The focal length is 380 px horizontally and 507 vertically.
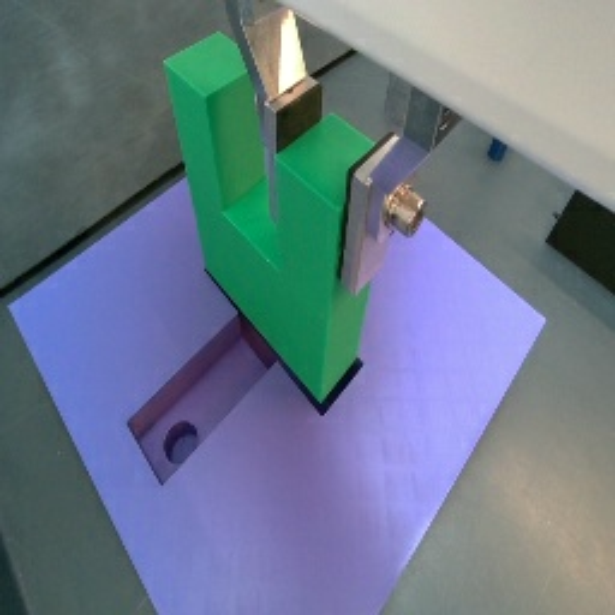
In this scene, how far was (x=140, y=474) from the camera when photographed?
0.182 metres

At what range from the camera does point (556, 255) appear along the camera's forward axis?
32.1cm

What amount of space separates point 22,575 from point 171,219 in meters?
0.179

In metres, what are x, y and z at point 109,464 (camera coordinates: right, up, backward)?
(-0.094, -0.057, -0.183)

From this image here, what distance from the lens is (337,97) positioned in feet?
1.376

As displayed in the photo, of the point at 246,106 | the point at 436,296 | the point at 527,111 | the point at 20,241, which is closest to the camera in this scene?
the point at 527,111

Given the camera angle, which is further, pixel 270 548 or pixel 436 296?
pixel 436 296

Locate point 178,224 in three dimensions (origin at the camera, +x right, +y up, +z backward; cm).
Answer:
(-8.2, 4.3, -25.4)

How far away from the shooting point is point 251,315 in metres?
0.215

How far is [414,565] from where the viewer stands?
21.5 centimetres

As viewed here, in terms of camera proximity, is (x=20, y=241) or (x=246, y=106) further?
(x=20, y=241)

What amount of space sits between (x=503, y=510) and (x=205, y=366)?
194 millimetres

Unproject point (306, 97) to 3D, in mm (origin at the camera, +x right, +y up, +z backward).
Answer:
(2, 57, -133)

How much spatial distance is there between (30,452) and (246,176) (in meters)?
0.197

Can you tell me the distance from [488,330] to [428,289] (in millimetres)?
39

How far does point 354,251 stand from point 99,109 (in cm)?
29.0

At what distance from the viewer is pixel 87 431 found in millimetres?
190

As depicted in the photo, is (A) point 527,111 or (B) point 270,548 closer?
(A) point 527,111

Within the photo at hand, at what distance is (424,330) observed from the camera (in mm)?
221

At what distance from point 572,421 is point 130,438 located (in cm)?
28.1

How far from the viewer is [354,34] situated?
77mm

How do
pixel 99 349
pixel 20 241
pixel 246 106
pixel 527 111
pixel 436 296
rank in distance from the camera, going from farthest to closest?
pixel 20 241 → pixel 436 296 → pixel 99 349 → pixel 246 106 → pixel 527 111

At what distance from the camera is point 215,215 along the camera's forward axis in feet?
0.635
